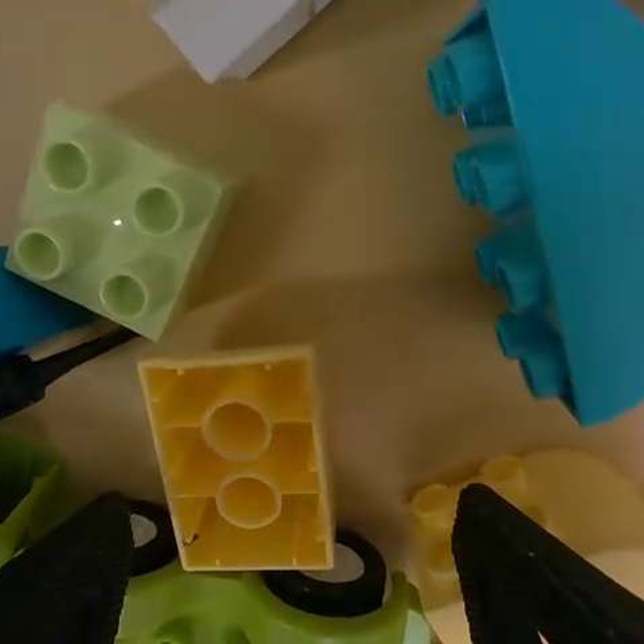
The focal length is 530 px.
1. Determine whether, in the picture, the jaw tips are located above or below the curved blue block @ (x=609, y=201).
Below.
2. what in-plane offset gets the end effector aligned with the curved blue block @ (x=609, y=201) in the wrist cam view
0.043 meters right, then 0.057 meters up.
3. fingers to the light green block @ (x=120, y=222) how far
0.060 meters.
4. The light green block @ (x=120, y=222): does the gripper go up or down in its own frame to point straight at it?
Up.
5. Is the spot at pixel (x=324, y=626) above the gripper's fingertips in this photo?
No.
